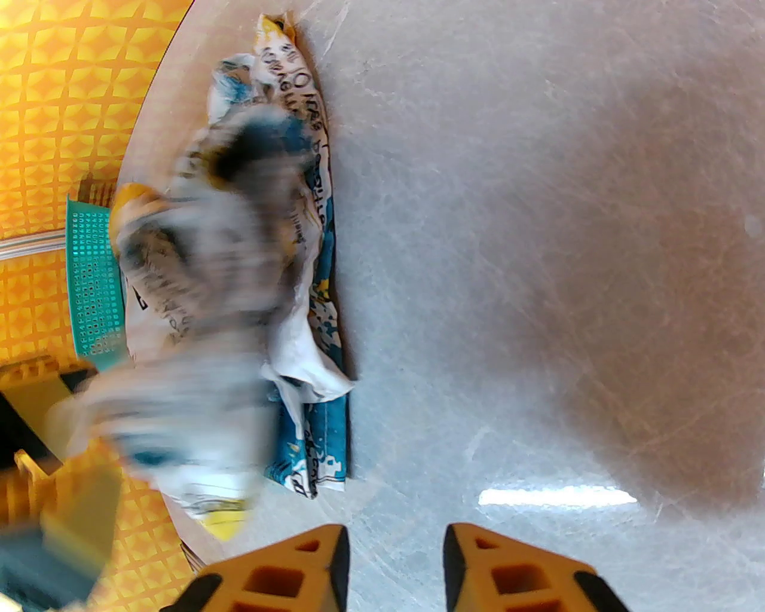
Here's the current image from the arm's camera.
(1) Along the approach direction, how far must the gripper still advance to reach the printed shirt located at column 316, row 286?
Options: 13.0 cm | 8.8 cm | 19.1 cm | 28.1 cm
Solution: 8.8 cm
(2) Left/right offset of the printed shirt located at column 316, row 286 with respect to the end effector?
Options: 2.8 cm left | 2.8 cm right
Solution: 2.8 cm left
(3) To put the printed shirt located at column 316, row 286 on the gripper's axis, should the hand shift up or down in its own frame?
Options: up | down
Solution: up
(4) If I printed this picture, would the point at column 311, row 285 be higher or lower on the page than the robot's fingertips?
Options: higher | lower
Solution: higher
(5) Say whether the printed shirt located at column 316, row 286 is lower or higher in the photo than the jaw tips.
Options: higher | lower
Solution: higher
